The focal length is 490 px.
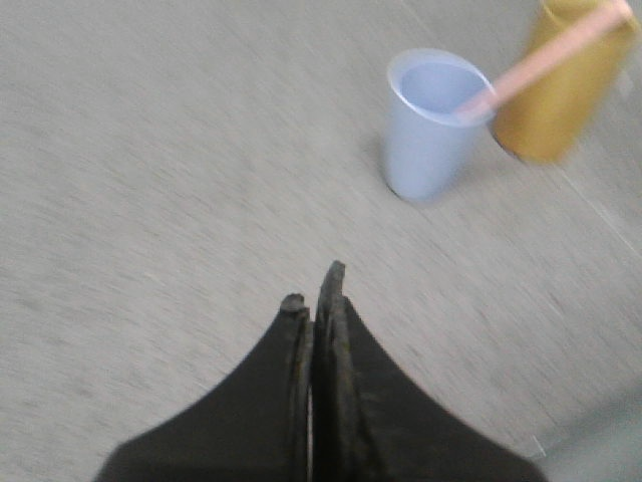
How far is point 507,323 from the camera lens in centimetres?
38.0

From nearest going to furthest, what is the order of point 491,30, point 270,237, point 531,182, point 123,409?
point 123,409 < point 270,237 < point 531,182 < point 491,30

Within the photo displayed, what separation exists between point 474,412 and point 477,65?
16.57 inches

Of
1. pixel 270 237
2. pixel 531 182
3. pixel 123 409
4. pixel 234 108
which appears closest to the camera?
pixel 123 409

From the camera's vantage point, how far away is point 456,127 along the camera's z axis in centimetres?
35.8

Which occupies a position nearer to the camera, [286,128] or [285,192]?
[285,192]

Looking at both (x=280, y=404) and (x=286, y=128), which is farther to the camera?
(x=286, y=128)

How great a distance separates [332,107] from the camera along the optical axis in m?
0.529

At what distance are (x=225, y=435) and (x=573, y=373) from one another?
1.196ft

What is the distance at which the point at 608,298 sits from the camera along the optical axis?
1.318 feet

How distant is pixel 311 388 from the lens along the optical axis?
0.103 metres

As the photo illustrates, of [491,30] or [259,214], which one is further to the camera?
[491,30]

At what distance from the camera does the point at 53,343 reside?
0.344 m

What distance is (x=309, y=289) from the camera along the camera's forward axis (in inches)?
15.15

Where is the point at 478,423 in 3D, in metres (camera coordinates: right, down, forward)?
(0.105, 0.137, 0.332)

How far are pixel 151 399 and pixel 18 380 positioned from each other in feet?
0.292

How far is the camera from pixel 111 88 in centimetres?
52.0

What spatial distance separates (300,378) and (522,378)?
31.8 centimetres

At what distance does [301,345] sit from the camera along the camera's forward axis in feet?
0.321

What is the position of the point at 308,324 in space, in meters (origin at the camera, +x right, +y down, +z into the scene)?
(-0.003, 0.024, 0.112)

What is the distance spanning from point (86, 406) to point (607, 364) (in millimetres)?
365

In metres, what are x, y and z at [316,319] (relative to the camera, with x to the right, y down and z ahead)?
(-0.001, 0.026, 0.125)

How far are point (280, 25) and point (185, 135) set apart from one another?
223mm
